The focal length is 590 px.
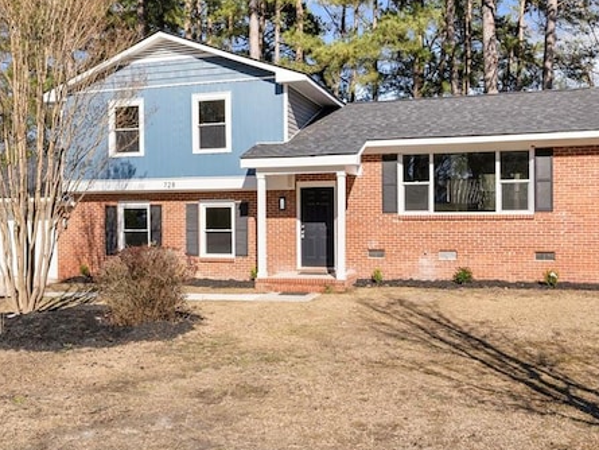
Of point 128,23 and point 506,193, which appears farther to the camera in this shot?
point 128,23

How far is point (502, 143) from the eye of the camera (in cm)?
1377

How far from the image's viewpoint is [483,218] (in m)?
14.1

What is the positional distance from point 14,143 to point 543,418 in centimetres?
852

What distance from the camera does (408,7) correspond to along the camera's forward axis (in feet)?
87.4

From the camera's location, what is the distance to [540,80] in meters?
30.7

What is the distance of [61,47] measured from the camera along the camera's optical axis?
10.0 metres

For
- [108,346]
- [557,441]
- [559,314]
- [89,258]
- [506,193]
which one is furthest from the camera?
[89,258]

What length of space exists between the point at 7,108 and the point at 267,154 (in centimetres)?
600

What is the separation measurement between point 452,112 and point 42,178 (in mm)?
10209

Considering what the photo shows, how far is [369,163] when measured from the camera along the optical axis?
14861 millimetres

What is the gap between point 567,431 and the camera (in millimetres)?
5165

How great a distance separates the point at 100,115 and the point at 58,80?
491cm

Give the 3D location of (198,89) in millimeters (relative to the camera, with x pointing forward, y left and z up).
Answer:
(15660, 2687, 3597)

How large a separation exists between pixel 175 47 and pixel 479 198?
8755mm

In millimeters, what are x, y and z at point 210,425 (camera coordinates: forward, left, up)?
(5388, 809, -1817)

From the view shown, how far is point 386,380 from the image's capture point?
6.75m

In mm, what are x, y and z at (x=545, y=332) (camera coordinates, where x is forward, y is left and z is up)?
(9179, -3741, -1627)

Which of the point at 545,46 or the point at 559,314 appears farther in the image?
the point at 545,46

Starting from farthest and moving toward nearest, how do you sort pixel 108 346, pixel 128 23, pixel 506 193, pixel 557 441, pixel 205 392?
pixel 128 23 > pixel 506 193 > pixel 108 346 > pixel 205 392 > pixel 557 441

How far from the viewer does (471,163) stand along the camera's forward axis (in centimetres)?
1426

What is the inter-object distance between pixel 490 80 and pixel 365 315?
16.2m

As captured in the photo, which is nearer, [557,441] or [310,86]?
[557,441]
